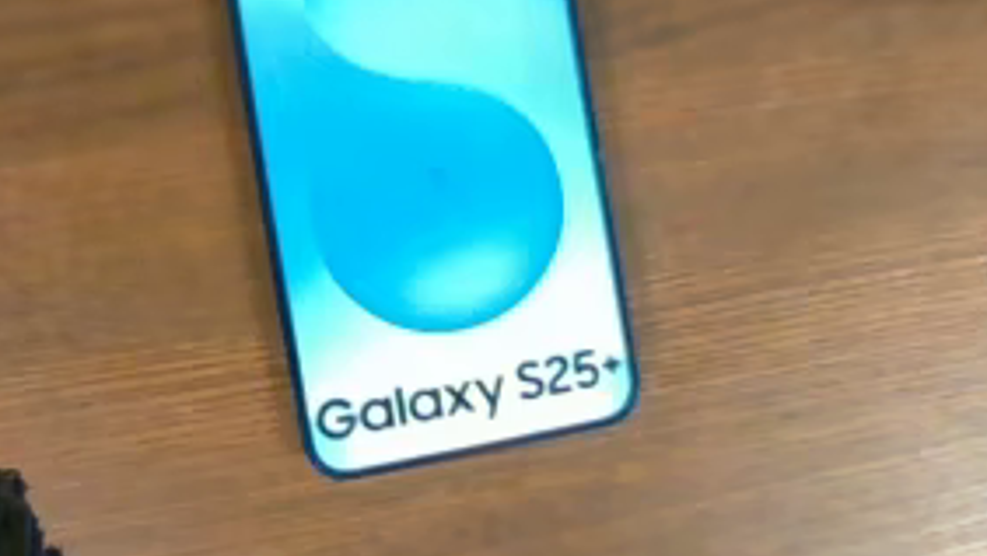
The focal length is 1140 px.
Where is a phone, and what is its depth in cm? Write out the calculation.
Pixel: (439, 229)
Edge pixels: (253, 127), (581, 72)
Apparent size = sqrt((581 - 253)^2 + (127 - 72)^2) = 333 px
True size: about 7.3 cm
Distance = focal length * true size / apparent size = 1140 * 7.3 / 333 = 25.0 cm
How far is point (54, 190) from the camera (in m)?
0.245
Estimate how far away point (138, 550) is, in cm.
24.6
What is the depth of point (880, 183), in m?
0.278
